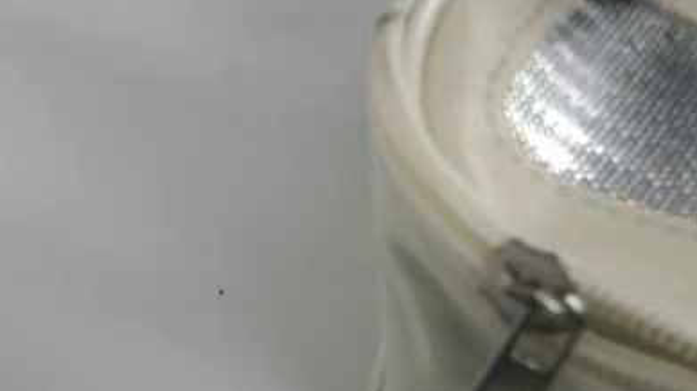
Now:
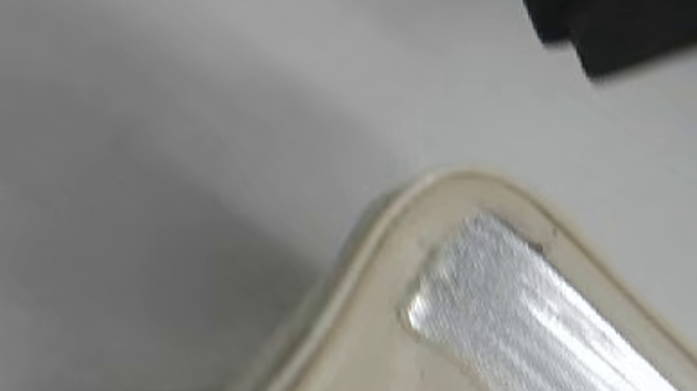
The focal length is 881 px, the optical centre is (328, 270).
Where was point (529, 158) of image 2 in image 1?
out of view
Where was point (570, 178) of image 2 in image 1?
out of view
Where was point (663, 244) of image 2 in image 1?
out of view
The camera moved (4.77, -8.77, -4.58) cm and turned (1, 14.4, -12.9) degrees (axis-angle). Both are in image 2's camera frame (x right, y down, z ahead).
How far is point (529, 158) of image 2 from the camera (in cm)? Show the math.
In image 1: out of view, so can't triangulate
Depth by eye ≈ 50.5 cm
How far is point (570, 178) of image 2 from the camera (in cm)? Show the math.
In image 1: out of view, so can't triangulate
Depth by eye ≈ 50.9 cm
